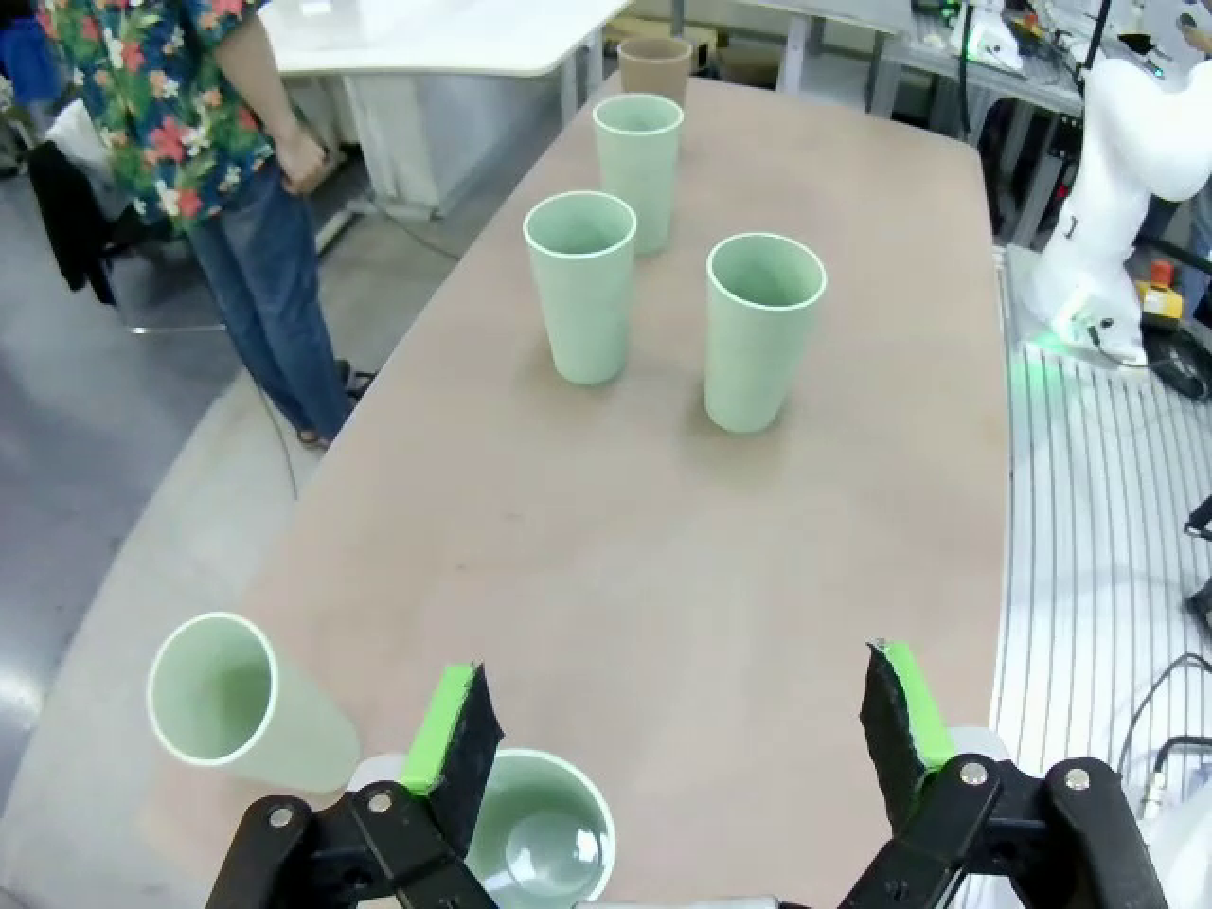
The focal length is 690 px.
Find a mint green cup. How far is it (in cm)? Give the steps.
Location: (578, 231)
Endpoints: (536, 288), (631, 288)
Span in pixels = 631 - 536 = 95 px
True span ≈ 7.6 cm
Distance from the camera = focal length * true span / span in pixels = 690 * 7.6 / 95 = 55.2 cm
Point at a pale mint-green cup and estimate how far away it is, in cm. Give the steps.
Location: (767, 283)
Endpoints: (707, 332), (808, 334)
Span in pixels = sqrt((808 - 707)^2 + (334 - 332)^2) = 101 px
True span ≈ 7.6 cm
Distance from the camera = focal length * true span / span in pixels = 690 * 7.6 / 101 = 51.9 cm
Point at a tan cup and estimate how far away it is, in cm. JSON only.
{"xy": [654, 65], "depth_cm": 70.1}
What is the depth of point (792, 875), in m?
0.40
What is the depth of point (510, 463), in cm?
58.6
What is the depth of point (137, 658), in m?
1.40
